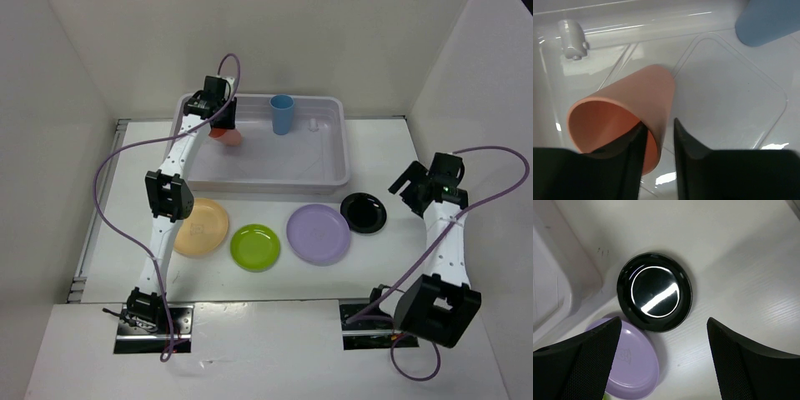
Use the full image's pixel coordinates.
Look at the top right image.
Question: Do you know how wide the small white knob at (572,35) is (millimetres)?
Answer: 33 mm

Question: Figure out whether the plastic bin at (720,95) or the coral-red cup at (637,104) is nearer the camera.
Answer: The coral-red cup

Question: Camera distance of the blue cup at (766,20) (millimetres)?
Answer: 192 mm

